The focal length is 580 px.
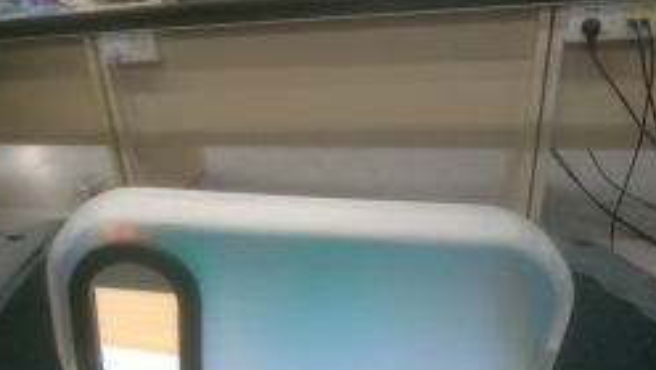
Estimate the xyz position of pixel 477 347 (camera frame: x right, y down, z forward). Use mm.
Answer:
(20, 22, 81)

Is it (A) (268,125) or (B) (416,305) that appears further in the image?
(A) (268,125)

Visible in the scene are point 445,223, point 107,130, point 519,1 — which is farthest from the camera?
point 107,130

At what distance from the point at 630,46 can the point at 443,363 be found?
4.976 feet

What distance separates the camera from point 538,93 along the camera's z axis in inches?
59.61

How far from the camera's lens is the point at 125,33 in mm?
1546

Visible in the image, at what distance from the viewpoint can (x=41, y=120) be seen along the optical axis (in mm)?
1714

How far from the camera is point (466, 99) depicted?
61.08 inches

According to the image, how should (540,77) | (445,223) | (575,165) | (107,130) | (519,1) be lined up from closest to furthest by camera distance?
(445,223) < (519,1) < (540,77) < (107,130) < (575,165)

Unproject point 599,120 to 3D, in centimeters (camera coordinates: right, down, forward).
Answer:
(64.1, -15.3, 151.0)

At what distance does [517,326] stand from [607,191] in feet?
6.83

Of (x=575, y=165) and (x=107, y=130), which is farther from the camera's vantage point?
(x=575, y=165)

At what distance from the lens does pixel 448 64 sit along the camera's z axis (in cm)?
151.4

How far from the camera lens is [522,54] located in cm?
148.4

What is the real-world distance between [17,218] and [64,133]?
542 mm

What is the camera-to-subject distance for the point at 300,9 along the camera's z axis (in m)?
1.25

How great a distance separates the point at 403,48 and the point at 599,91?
46.3 cm

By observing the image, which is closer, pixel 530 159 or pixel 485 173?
pixel 530 159

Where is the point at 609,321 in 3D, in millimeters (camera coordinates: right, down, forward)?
(39, 19, 86)

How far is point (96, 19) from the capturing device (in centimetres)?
137.8

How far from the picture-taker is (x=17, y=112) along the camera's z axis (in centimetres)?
171.1

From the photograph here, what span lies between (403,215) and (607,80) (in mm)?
1528

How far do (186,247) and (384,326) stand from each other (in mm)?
29
